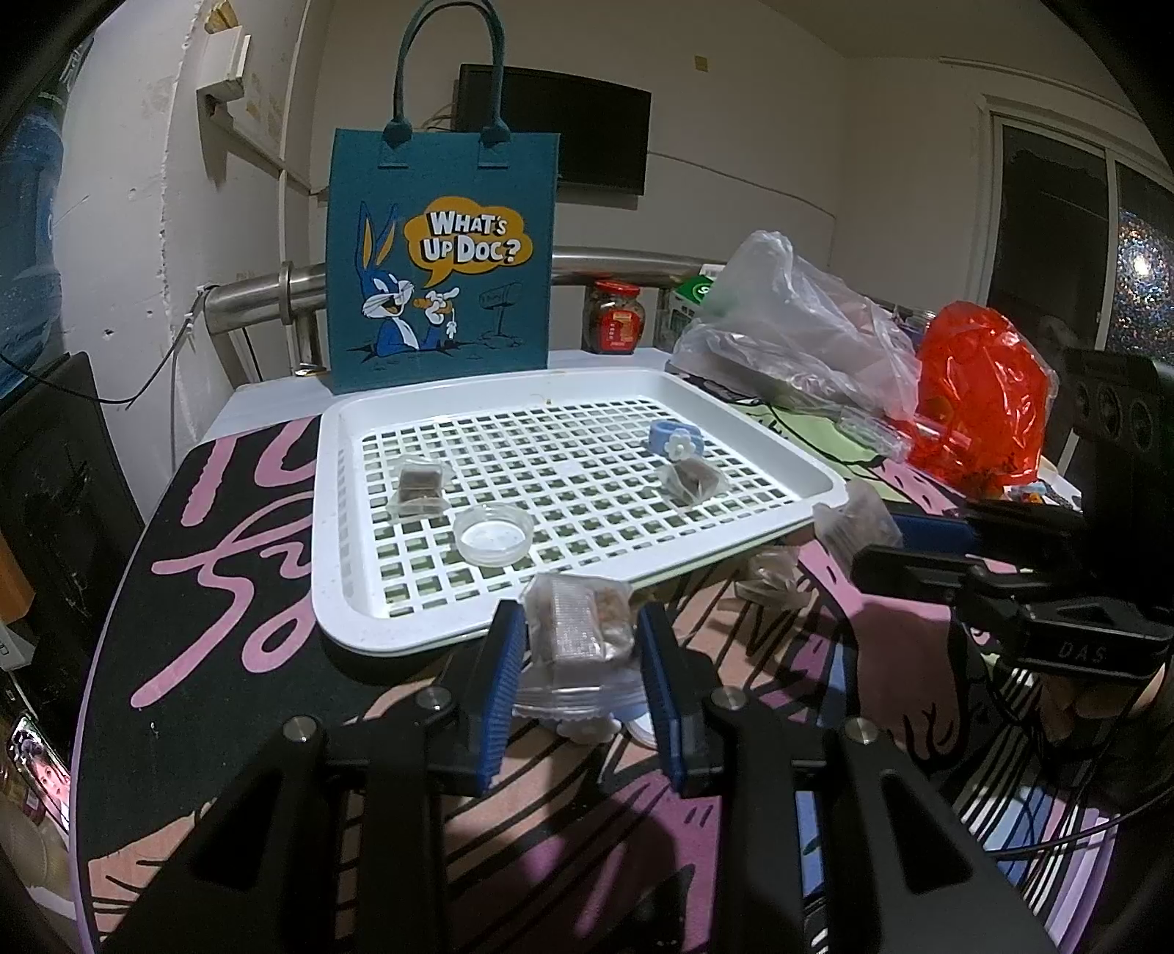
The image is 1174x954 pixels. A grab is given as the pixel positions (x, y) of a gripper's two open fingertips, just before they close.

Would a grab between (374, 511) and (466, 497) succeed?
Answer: Yes

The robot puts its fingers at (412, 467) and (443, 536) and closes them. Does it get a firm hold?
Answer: Yes

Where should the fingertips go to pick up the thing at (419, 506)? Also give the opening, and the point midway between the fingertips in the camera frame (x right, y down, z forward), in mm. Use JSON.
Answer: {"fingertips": [[376, 506], [463, 493]], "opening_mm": 53, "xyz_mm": [-94, 2, 250]}

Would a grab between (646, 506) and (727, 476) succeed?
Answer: Yes

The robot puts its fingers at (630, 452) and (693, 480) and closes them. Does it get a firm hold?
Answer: No

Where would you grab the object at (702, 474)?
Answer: [[650, 476], [714, 513]]

